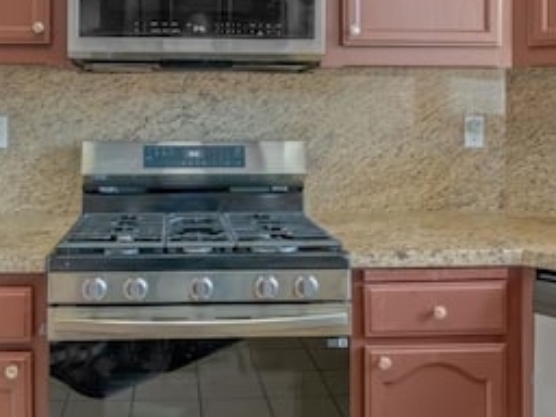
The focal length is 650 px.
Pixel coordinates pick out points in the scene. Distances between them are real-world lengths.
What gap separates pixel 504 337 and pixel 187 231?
2.96 ft

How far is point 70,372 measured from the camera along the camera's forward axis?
164 centimetres

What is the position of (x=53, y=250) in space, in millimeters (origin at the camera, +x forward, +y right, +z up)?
(1657, -587, -108)

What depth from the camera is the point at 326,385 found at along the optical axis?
1.77 metres

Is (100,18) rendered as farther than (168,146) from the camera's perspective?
No

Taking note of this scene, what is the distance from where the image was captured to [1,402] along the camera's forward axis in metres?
1.69

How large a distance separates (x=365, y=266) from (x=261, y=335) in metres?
0.33

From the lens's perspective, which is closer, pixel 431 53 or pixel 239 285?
pixel 239 285

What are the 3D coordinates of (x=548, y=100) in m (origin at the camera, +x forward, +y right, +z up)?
(2.42, 0.95, 0.40)

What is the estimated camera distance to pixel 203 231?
1.90 m

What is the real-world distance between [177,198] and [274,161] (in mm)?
361

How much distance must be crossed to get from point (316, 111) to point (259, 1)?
0.61 meters

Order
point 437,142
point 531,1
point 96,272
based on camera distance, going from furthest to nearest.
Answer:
point 437,142 > point 531,1 > point 96,272

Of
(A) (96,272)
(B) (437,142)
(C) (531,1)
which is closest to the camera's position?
(A) (96,272)

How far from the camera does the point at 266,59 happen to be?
1979 millimetres

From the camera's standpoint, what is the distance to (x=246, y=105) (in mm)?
2317

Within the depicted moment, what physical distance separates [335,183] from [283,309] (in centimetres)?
82

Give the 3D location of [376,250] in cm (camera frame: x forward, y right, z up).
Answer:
(180, 25, -10)

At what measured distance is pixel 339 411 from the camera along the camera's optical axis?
1.80 m

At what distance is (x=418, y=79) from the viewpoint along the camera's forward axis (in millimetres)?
2430

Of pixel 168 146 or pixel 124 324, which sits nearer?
pixel 124 324

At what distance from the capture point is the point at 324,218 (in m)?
2.33

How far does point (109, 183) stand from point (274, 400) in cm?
90
